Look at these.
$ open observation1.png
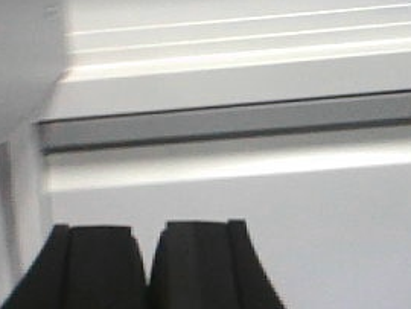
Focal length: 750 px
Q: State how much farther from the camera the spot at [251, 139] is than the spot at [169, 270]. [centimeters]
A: 36.6
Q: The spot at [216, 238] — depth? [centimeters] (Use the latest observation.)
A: 10.9
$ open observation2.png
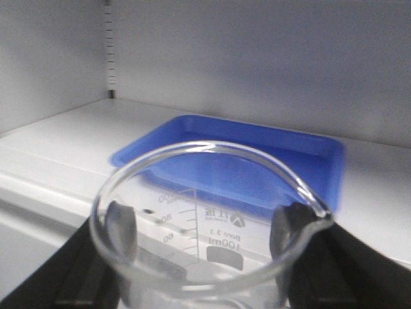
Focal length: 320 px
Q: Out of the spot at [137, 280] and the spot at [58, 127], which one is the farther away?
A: spot at [58, 127]
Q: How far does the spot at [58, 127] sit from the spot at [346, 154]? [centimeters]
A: 56.9
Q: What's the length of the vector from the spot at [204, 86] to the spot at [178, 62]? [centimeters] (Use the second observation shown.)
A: 8.8
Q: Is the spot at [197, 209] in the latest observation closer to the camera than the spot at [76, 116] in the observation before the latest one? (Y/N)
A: Y
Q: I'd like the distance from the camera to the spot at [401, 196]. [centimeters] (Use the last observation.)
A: 44.3
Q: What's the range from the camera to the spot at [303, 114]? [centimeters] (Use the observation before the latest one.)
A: 45.8
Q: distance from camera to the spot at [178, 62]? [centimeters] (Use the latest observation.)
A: 77.6
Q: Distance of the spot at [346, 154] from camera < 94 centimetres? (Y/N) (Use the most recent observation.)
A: Y
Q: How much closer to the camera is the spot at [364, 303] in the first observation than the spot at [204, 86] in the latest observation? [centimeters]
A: 26.8
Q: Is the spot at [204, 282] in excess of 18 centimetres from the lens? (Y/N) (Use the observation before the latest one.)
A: N
